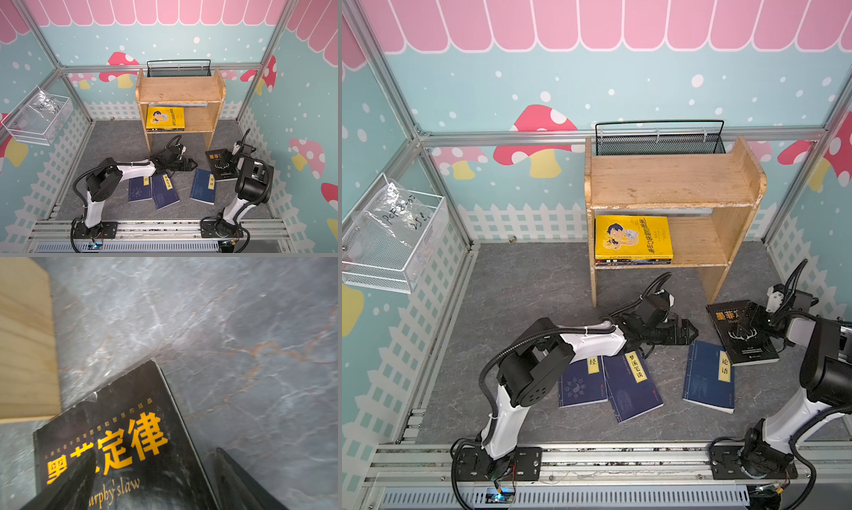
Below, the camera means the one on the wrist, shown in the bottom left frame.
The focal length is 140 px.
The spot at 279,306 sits 10.7 centimeters from the camera.
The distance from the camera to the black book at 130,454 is 9.8 centimeters.
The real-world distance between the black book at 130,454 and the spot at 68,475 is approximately 3.7 centimeters.
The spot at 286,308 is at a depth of 10.6 centimeters.
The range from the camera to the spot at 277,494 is 9.3 centimeters.
